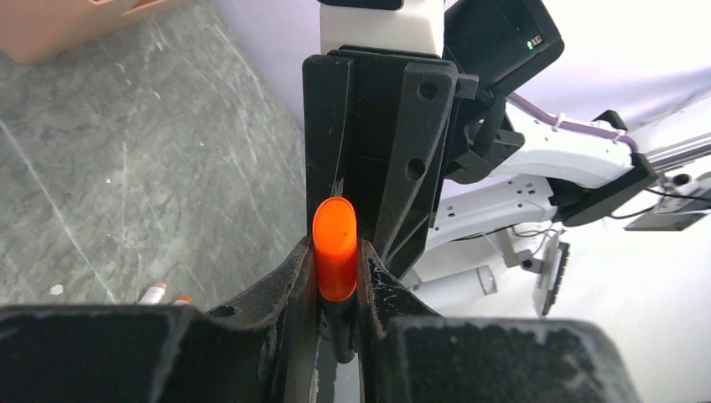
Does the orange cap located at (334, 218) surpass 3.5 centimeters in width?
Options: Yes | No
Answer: No
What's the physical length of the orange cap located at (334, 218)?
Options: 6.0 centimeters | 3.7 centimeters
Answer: 3.7 centimeters
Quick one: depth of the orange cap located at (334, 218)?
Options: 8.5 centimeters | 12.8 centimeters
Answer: 12.8 centimeters
